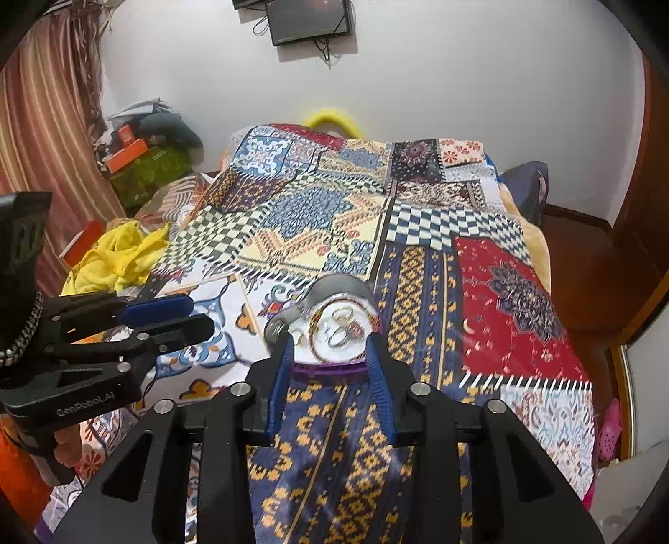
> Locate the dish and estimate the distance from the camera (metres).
330,368, 0.179 m
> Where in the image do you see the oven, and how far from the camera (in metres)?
oven not visible
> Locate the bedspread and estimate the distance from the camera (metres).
418,260, 0.273 m
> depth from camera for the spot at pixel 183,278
0.288 m
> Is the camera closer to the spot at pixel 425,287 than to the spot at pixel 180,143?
yes
